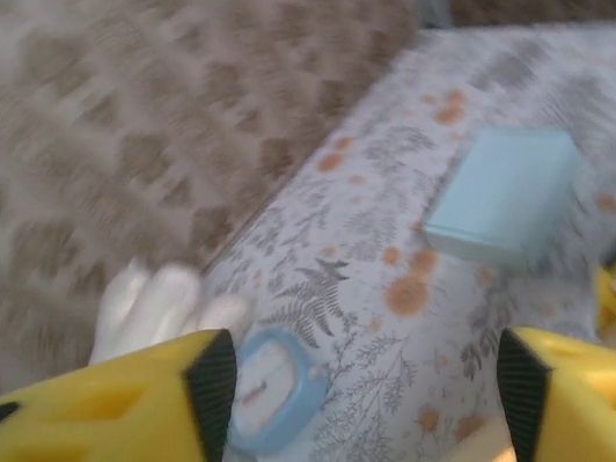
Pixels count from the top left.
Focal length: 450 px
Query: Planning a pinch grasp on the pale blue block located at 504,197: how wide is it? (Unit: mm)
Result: Approximately 119 mm
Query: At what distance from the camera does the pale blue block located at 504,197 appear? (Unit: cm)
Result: Approximately 43.4 cm
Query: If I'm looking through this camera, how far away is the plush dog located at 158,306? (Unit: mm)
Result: Approximately 398 mm
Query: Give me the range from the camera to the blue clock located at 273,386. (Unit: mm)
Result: Approximately 399 mm
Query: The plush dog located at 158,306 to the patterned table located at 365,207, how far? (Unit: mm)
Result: Approximately 262 mm
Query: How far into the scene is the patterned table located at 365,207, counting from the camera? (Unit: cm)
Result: Approximately 56.4 cm
